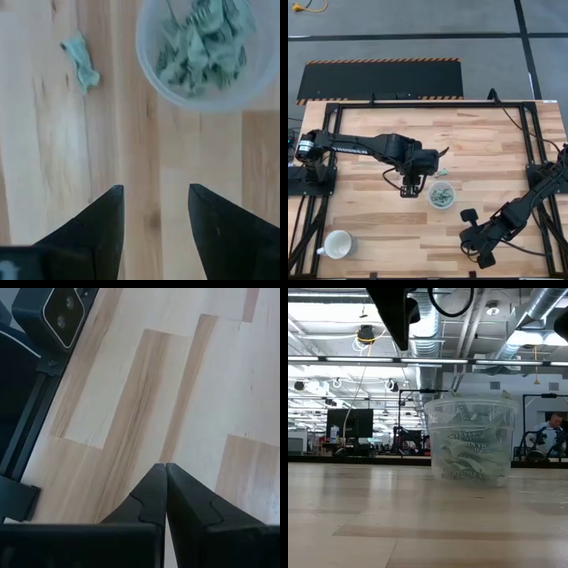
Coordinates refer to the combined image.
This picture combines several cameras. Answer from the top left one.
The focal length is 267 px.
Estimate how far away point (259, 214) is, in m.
0.289
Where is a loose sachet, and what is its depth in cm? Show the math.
Pixel: (80, 59)
Opposite edges: (70, 37), (93, 86)
Apparent size = √((93 − 70)² + (86 − 37)²) = 54 px
Actual size ≈ 5.8 cm
Distance from the camera = focal length × actual size / apparent size = 267 × 5.8 / 54 = 28.7 cm
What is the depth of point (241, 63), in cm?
21.6
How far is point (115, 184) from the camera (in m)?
0.293
